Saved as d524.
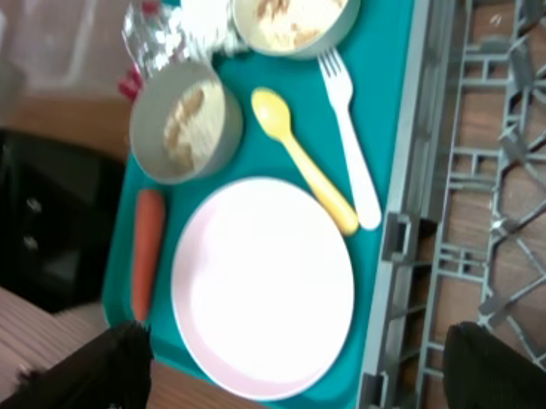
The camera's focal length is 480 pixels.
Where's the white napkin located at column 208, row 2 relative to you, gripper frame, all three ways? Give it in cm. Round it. 9 to the left, 3 up and 41 forward
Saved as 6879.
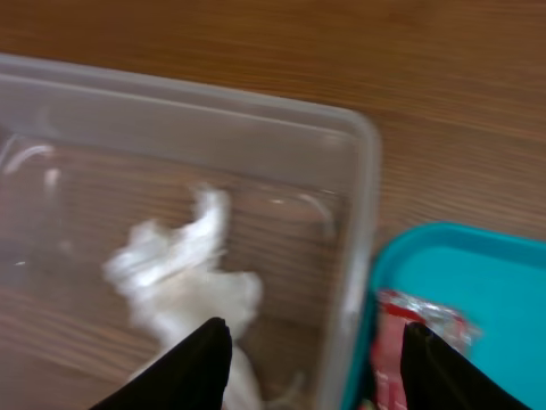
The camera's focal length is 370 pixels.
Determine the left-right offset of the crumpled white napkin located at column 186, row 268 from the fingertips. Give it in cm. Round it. 9 to the left
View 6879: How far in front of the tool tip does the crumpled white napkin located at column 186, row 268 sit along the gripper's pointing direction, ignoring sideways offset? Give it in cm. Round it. 14
